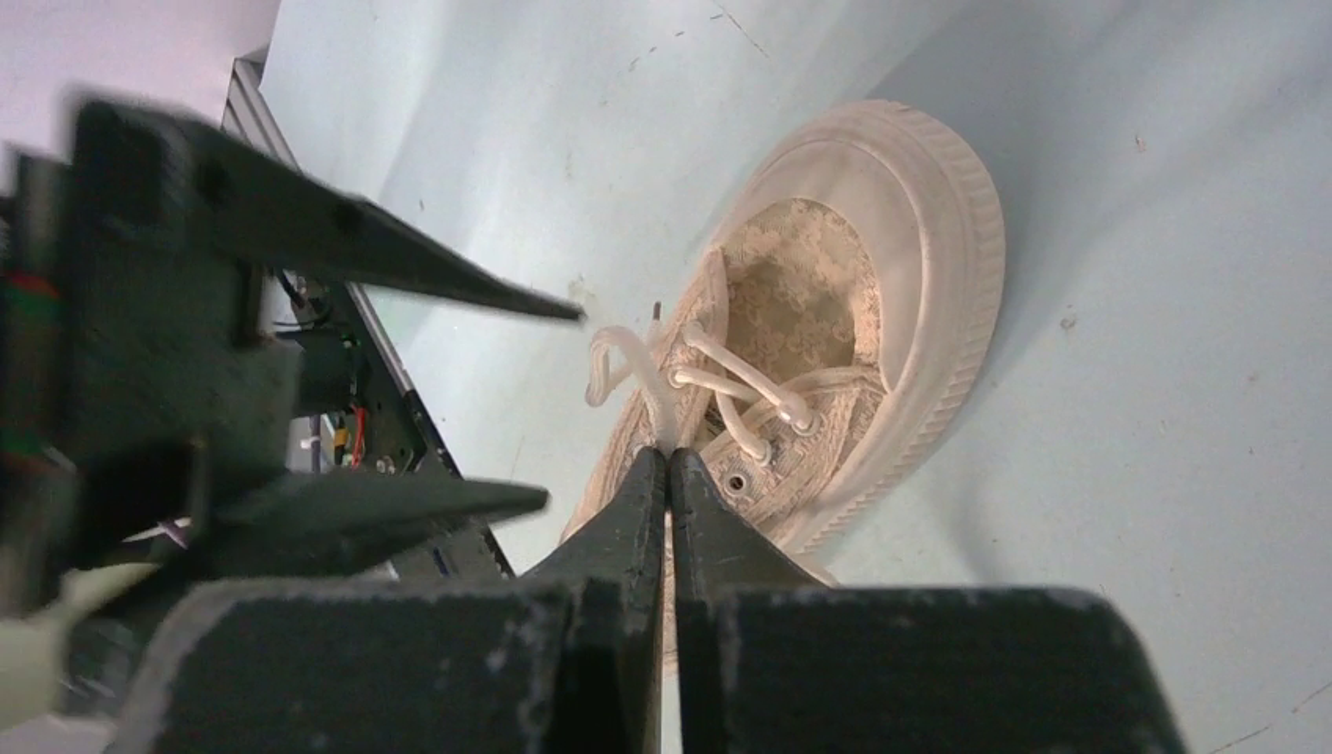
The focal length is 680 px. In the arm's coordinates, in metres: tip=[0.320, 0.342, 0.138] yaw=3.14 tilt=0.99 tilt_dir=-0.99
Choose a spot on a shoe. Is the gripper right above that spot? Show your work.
Shoe: pixel (811, 252)
Where the gripper would land: (835, 413)
Offset right in the picture ≈ -0.012 m
Offset up in the picture ≈ 0.050 m
Picture right, in the arm's axes = (cos(yaw), sin(yaw)) = (cos(3.14), sin(3.14)) = (-1.000, 0.002)
Picture up, in the arm's axes = (-sin(yaw), cos(yaw)) = (-0.002, -1.000)
Move = offset right × picture right + offset up × picture up = -0.012 × (-1.000, 0.002) + 0.050 × (-0.002, -1.000) = (0.012, -0.050) m
Target = tip + move = (0.320, 0.342) + (0.012, -0.050) = (0.332, 0.292) m
Length of the move = √(0.012² + (-0.050)²) = 0.051 m
Lined up (within 0.02 m)? 0.051 ≥ 0.02, so no
